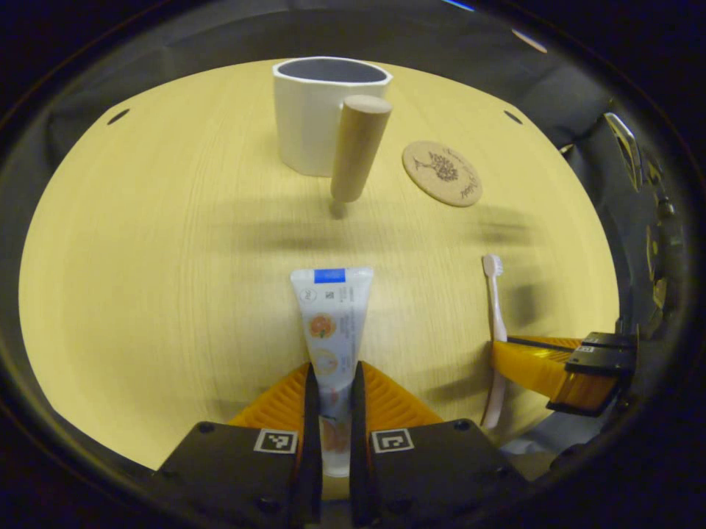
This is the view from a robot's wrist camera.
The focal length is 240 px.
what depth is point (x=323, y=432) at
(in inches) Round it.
4
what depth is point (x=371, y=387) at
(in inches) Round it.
4
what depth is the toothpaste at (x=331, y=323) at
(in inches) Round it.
5
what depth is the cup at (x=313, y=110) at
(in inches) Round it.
5
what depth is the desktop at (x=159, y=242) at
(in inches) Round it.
6
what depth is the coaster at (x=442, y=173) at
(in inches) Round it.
9
